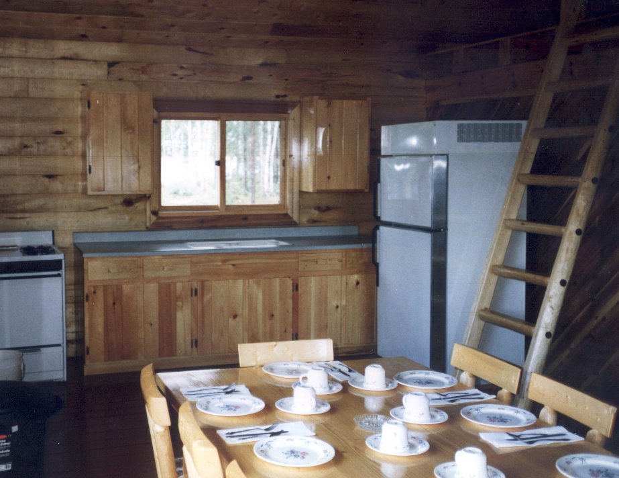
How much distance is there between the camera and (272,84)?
586 centimetres

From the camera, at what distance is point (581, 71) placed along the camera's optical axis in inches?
177

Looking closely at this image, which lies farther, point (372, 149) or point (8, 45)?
point (372, 149)

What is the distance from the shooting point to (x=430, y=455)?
2023 millimetres

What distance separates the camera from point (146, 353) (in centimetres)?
515

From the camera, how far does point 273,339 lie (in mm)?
5438

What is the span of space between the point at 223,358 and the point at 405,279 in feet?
4.61

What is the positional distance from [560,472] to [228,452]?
855 millimetres

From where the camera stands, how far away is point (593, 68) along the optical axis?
442 centimetres

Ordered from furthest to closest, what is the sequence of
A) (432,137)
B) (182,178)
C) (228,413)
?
1. (182,178)
2. (432,137)
3. (228,413)

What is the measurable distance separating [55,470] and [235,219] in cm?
274

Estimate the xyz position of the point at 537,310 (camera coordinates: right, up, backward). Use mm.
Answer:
(1532, -480, -5074)

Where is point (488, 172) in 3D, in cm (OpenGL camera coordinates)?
(111, 41, -468)

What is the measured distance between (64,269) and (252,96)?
196 cm

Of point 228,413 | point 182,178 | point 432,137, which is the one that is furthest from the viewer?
point 182,178

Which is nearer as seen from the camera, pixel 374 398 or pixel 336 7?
pixel 374 398

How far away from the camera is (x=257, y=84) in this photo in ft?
19.1

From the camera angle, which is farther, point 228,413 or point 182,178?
point 182,178

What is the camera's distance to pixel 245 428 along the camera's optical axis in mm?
2184

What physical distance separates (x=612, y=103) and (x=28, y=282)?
3559 millimetres

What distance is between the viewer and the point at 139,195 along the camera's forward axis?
5.62 metres

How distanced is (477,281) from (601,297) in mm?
734

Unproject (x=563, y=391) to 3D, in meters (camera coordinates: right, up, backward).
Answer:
(0.81, -0.49, -2.43)
